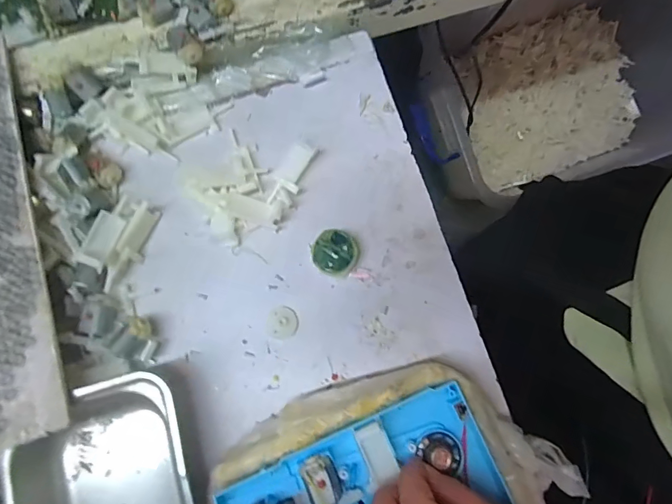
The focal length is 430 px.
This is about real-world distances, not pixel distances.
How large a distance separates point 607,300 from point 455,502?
20.2 centimetres

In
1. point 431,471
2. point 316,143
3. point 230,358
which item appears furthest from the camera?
point 316,143

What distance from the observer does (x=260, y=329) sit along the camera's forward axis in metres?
0.317

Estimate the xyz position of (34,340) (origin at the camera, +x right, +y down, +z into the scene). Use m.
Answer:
(-0.190, 0.056, 0.269)

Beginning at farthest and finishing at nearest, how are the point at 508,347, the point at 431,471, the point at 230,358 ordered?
the point at 508,347
the point at 230,358
the point at 431,471

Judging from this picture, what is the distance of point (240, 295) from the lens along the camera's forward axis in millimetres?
321

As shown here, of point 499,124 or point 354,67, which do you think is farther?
point 499,124

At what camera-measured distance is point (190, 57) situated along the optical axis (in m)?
0.328

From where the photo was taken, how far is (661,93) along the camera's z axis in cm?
87.8

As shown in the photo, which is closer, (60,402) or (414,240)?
(60,402)

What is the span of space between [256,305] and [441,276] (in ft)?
0.465

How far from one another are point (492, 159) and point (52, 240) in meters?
0.800

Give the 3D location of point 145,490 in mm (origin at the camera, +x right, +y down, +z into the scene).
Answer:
(-131, 165, 294)

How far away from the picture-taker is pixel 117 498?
0.293 m

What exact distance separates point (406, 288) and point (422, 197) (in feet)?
0.239

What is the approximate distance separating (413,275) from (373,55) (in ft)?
0.616

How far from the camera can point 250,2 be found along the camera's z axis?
0.353 metres

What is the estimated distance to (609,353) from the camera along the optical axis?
12.86 inches

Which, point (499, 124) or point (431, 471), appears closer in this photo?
point (431, 471)

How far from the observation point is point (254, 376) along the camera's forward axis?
1.010 feet

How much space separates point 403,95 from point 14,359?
63.9 cm

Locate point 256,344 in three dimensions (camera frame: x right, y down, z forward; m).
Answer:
(-0.059, 0.068, 0.314)

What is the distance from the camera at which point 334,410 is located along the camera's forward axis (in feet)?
0.876
